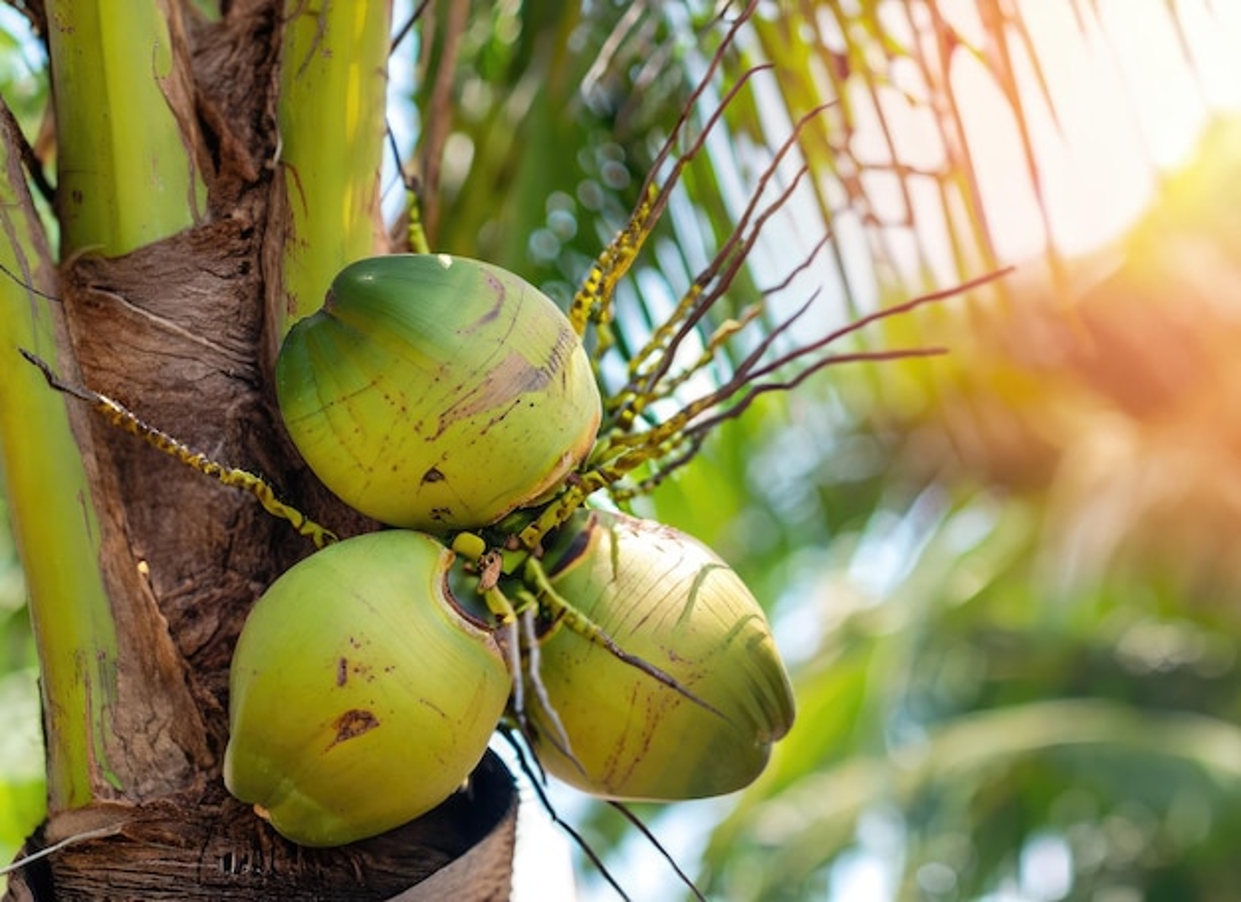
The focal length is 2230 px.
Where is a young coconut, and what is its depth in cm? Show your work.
Position in the image: (435, 393)
Edges: (276, 365), (597, 421)
Span in pixels = √((597 − 276)² + (421 − 365)²) = 326 px
True span ≈ 20.1 cm
Depth = focal length × true span ÷ span in pixels = 2230 × 20.1 ÷ 326 = 137.5 cm
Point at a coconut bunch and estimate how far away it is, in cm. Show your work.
Position in the image: (482, 575)
Edges: (343, 270), (593, 793)
Span in pixels = √((593 − 343)² + (793 − 270)²) = 580 px
True span ≈ 35.9 cm
Depth = focal length × true span ÷ span in pixels = 2230 × 35.9 ÷ 580 = 138.0 cm
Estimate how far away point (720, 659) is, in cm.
144.4
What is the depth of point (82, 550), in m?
1.430
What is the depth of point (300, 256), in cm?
152.5
